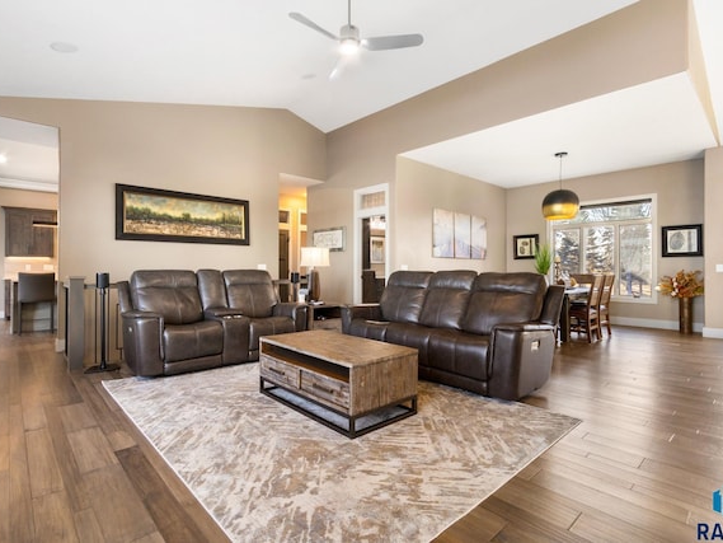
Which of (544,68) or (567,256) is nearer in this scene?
(544,68)

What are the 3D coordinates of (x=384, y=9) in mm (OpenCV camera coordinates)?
(228, -2676, 3950)

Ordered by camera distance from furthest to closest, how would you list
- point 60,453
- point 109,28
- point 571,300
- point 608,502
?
point 571,300, point 109,28, point 60,453, point 608,502

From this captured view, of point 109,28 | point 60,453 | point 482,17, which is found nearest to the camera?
point 60,453

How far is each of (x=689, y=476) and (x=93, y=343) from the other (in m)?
5.57

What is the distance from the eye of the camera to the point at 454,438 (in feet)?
7.86

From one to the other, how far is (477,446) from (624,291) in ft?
21.7

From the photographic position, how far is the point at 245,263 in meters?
6.00

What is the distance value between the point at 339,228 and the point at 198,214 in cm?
251

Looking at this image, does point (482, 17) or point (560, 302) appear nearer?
point (560, 302)

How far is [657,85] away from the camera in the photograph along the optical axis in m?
3.92

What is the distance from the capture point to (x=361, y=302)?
6841mm

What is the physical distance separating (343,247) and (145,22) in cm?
435

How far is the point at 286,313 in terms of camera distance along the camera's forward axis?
4.69m

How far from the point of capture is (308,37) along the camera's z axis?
4222 millimetres

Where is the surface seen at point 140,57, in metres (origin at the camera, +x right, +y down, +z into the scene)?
(-2.31, -2.23, 3.93)

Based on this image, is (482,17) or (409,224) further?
(409,224)

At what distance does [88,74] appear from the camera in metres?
4.03

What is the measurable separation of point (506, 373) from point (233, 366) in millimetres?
2710

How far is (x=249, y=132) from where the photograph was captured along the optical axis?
6.02 m

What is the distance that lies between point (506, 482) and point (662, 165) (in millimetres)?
7251

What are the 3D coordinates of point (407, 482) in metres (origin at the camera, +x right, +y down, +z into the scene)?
(0.22, 1.03, 1.89)

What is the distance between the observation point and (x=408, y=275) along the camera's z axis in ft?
14.9
